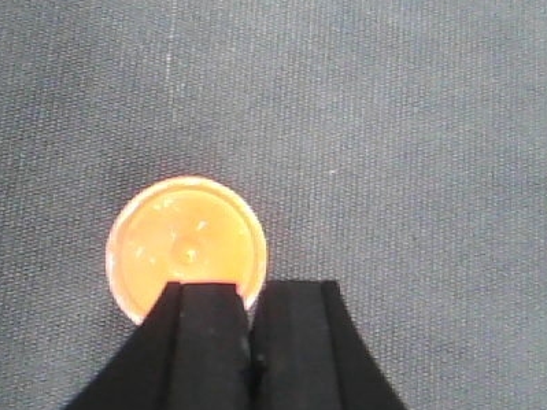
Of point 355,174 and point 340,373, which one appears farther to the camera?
point 355,174

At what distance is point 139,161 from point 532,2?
181 mm

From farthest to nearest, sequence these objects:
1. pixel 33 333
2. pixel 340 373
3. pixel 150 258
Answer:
pixel 33 333
pixel 150 258
pixel 340 373

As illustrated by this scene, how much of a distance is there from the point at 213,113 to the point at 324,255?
0.239 feet

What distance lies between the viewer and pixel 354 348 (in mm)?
94

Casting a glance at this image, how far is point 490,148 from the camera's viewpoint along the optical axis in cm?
28.5

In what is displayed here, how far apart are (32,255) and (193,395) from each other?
0.645 feet

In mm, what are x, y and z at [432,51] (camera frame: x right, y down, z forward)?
(67, -65, 286)

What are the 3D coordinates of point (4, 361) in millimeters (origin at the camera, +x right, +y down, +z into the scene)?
(-100, 58, 257)

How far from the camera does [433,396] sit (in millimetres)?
273

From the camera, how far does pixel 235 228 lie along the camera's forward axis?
23.0cm

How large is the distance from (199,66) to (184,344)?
199 millimetres

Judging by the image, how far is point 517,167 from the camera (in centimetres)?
28.5

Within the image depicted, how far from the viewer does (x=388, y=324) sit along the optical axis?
274 mm

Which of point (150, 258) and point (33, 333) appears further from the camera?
point (33, 333)

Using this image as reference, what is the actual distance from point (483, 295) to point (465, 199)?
0.125 feet

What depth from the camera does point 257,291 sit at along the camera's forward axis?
0.23 m

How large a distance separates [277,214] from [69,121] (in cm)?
9.3

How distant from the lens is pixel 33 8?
0.27 meters

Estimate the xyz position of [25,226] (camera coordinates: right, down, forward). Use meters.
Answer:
(-0.097, 0.009, 0.262)

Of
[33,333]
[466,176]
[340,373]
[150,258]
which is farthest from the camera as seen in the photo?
[466,176]

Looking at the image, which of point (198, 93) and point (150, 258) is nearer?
point (150, 258)

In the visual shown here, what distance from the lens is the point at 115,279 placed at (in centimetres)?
22.2
